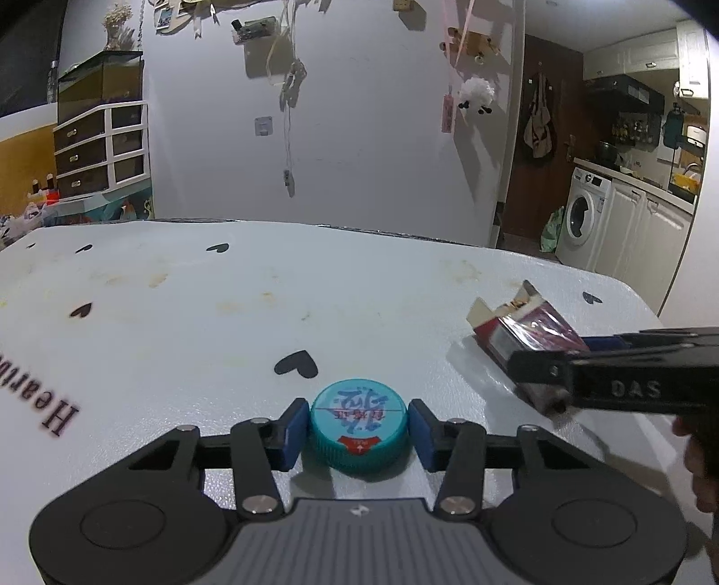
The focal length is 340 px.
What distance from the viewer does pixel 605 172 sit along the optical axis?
1673mm

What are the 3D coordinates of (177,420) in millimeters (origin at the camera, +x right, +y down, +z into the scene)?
(-102, 52, 165)

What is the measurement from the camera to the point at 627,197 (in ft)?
4.765

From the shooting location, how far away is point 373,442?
134 mm

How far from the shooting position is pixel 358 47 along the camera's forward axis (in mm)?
647

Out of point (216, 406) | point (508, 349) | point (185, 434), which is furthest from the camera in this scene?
point (508, 349)

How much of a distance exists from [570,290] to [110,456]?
0.426 m

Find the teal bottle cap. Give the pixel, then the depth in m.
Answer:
(359,423), 0.141 m

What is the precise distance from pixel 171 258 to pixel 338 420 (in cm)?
31.0

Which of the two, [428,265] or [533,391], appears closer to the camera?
[533,391]

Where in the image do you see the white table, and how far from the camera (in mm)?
(359, 287), 294 mm

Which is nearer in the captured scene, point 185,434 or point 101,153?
point 185,434

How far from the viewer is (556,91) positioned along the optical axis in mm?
1990

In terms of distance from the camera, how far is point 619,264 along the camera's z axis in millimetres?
1607

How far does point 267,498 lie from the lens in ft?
0.210

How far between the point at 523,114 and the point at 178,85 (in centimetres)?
268.1

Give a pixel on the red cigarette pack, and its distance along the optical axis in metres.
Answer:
(530, 334), 0.193 metres

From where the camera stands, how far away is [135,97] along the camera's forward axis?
74.2 cm

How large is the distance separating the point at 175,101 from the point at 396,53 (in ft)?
2.348

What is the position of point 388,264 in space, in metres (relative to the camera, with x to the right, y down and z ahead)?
(0.030, -0.065, 0.336)
